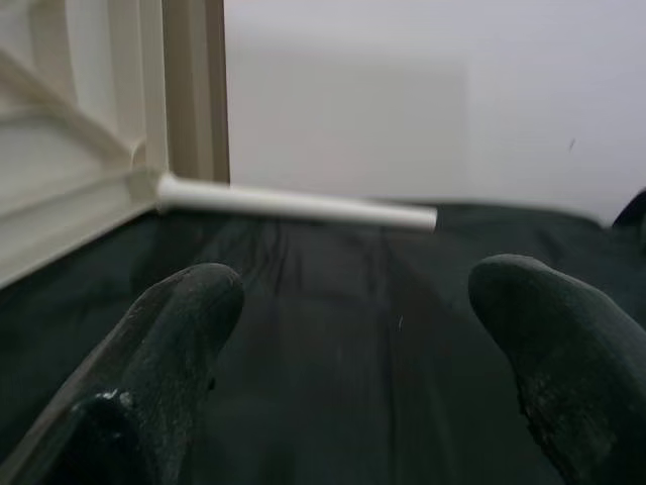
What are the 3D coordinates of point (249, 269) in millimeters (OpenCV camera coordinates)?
(-65, 29, 362)

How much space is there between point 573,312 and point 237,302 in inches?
2.75

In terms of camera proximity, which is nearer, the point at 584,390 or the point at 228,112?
the point at 584,390

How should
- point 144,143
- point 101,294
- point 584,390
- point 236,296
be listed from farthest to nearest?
point 144,143 > point 101,294 > point 236,296 > point 584,390

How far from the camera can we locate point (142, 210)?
0.490m

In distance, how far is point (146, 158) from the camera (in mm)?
482

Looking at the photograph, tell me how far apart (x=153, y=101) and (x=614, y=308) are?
1.662ft

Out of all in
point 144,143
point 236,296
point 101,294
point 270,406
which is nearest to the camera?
point 236,296

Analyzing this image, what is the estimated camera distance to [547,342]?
0.241 feet

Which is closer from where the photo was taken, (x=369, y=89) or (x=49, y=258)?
(x=49, y=258)

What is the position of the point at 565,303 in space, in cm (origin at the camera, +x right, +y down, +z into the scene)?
(4.2, 1.2, 7.1)

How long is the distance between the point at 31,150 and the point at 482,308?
0.356 m

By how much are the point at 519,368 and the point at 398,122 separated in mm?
560

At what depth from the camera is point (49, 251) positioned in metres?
0.343

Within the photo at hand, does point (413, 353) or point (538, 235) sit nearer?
point (413, 353)

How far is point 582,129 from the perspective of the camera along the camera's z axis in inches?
23.04

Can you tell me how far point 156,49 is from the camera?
0.456 m

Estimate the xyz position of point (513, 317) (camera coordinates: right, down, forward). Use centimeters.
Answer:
(4.0, 1.7, 8.5)

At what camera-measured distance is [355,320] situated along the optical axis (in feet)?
0.916

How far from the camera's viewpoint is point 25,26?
0.296 metres

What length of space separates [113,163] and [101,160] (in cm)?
2.1

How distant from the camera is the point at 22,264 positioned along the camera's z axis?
317 mm

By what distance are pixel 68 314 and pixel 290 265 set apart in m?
0.177
